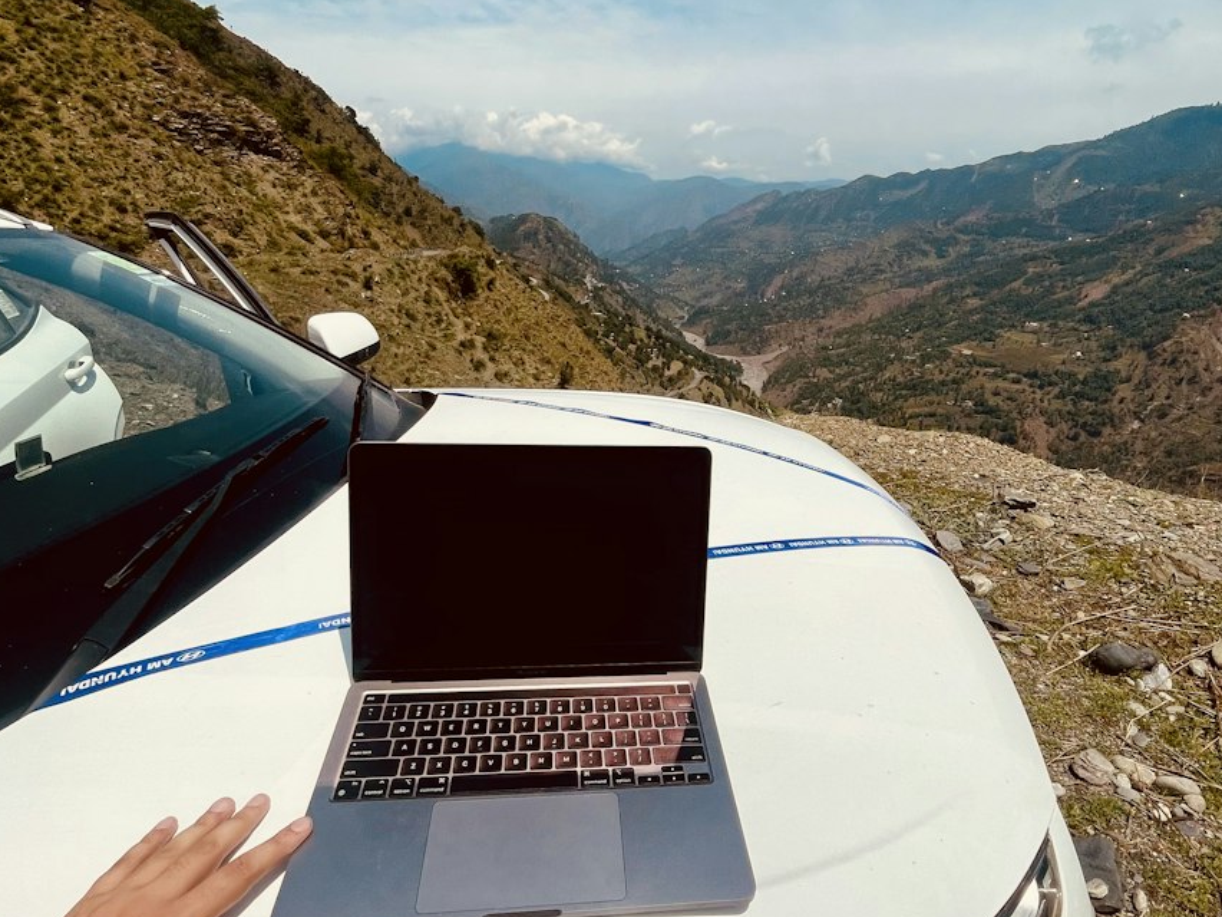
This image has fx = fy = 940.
What's the biggest dimension of the laptop keyboard? No need to be exact. Tell me briefly.
265 mm or so.

What's the biggest dimension of the laptop key at pixel (x=514, y=782)? No need to be exact. Tell me briefly.
97 mm or so.

How much distance separates the camera from the laptop at pixel (x=521, y=695)? No need to be exact. Tell me briefly.
It's about 753 mm away.

